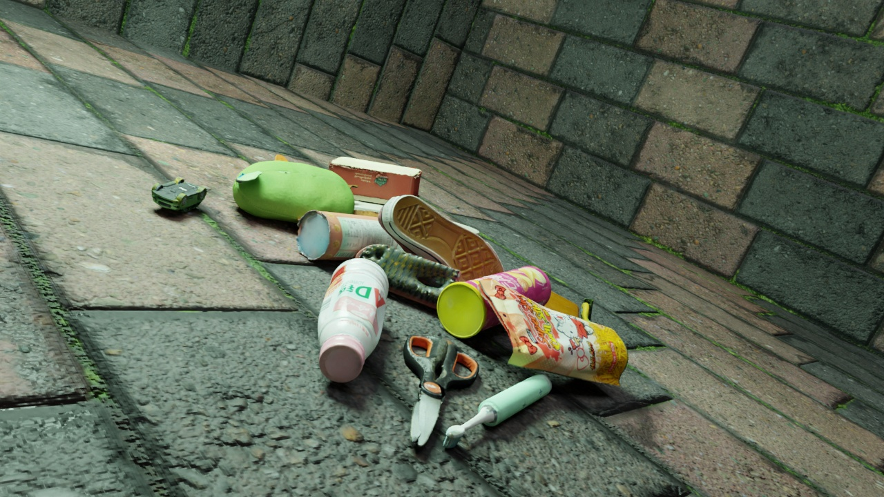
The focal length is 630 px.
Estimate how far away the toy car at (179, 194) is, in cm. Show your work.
Edges: (153, 185), (200, 203)
True size across the view ≈ 6.6 cm
Size in pixels = √((200 − 153)² + (203 − 185)²) = 50 px
Distance = focal length × true size ÷ size in pixels = 630 × 6.6 ÷ 50 = 83.2 cm
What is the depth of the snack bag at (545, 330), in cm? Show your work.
Edges: (483, 296), (628, 355)
True size across the view ≈ 19.5 cm
Size in pixels = √((628 − 483)² + (355 − 296)²) = 157 px
Distance = focal length × true size ÷ size in pixels = 630 × 19.5 ÷ 157 = 78.2 cm
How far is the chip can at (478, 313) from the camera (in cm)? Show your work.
Edges: (437, 316), (550, 288)
True size across the view ≈ 16.2 cm
Size in pixels = √((550 − 437)² + (316 − 288)²) = 116 px
Distance = focal length × true size ÷ size in pixels = 630 × 16.2 ÷ 116 = 88.0 cm
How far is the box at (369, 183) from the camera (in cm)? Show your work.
Edges: (329, 168), (419, 183)
True size across the view ≈ 17.4 cm
Size in pixels = √((419 − 329)² + (183 − 168)²) = 91 px
Distance = focal length × true size ÷ size in pixels = 630 × 17.4 ÷ 91 = 120.5 cm
